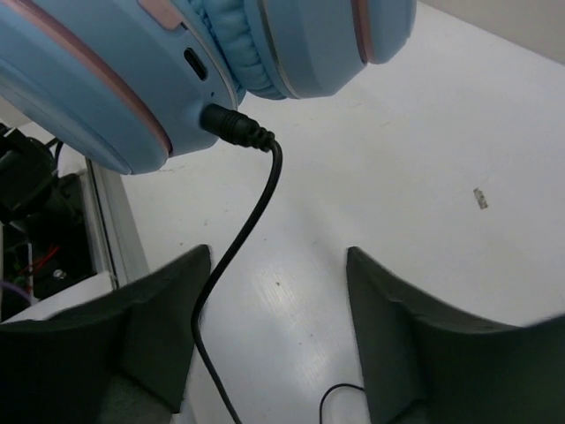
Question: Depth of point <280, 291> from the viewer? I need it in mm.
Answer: 372

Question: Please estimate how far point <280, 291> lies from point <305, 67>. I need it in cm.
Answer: 30.5

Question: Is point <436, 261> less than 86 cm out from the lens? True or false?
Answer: True

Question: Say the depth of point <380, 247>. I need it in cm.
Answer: 38.9

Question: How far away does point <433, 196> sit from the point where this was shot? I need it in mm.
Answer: 424

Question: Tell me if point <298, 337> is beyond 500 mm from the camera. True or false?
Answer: False

